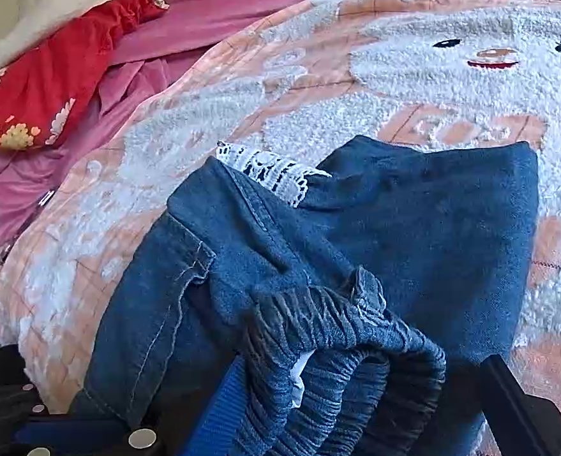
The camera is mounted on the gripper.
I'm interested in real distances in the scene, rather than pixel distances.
<question>I'm wondering how far pixel (188, 278) is from pixel (108, 312).</question>
<answer>67 millimeters</answer>
<question>I'd like the distance from the camera to pixel (433, 80).</question>
<answer>269 millimeters</answer>
<question>the depth at pixel (108, 312)?</question>
<answer>185 millimeters</answer>
<question>Estimate depth: pixel (237, 69).</question>
<answer>551 millimeters</answer>
<question>What's the depth of pixel (188, 278) in this frame?</question>
<answer>152 millimeters</answer>
<question>For this image, determine the depth of pixel (273, 261).</question>
<answer>148 millimeters</answer>
<question>Depth check: is pixel (475, 279) in front of pixel (269, 158) from the camera's point of view?</question>
<answer>yes</answer>
